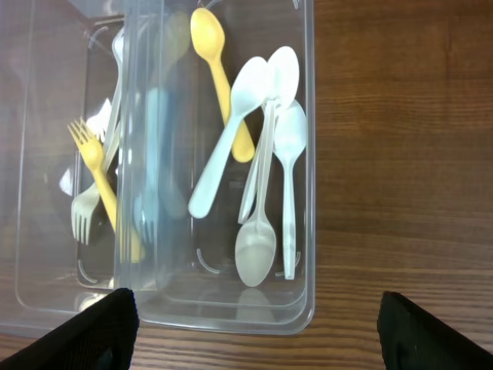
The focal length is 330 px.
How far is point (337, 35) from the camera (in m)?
0.317
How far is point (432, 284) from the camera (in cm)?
28.2
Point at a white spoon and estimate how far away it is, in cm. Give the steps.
Position in the image: (250, 93)
Opposite edges: (189, 211), (265, 60)
Apparent size = √((265 − 189)² + (211 − 60)²) = 169 px
True size ≈ 15.8 cm
Distance from the camera = focal length × true size ÷ apparent size = 330 × 15.8 ÷ 169 = 30.9 cm
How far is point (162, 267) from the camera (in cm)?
31.1
